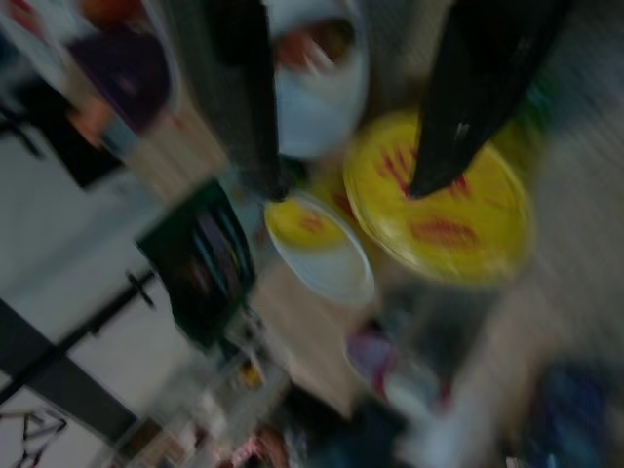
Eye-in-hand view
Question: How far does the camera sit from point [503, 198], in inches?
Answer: Its depth is about 6.2 in.

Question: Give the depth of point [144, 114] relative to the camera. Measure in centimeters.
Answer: 33.7 cm.

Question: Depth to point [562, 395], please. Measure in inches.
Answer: Its depth is about 12.6 in.

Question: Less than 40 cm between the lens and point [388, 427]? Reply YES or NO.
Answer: NO

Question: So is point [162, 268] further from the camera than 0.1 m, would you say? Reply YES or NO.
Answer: YES

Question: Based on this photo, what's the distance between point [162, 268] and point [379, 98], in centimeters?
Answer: Close to 20.6 cm.

